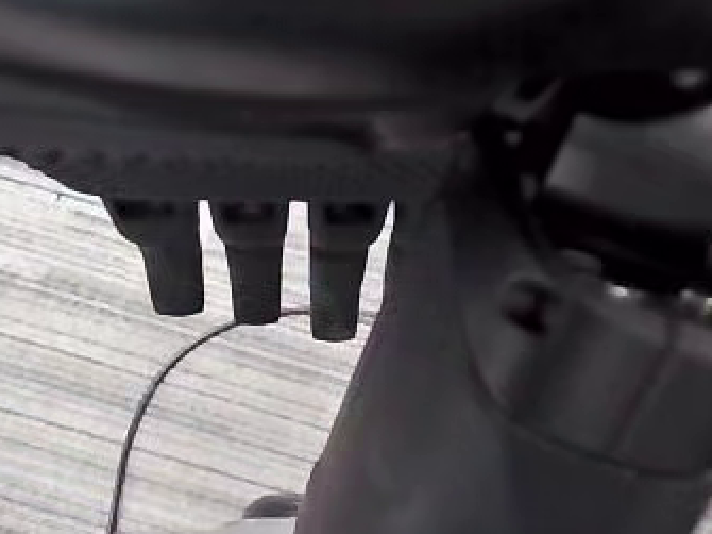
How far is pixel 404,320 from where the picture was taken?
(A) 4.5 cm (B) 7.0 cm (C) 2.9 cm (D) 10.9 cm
(B) 7.0 cm
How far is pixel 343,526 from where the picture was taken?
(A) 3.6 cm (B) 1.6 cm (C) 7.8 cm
(C) 7.8 cm
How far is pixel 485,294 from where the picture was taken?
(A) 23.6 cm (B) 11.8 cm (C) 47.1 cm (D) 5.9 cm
(D) 5.9 cm
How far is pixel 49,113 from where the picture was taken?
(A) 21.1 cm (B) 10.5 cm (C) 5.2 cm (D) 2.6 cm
(C) 5.2 cm
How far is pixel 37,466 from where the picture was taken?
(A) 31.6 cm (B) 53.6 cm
(B) 53.6 cm
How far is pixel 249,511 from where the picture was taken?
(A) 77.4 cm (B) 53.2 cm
(B) 53.2 cm
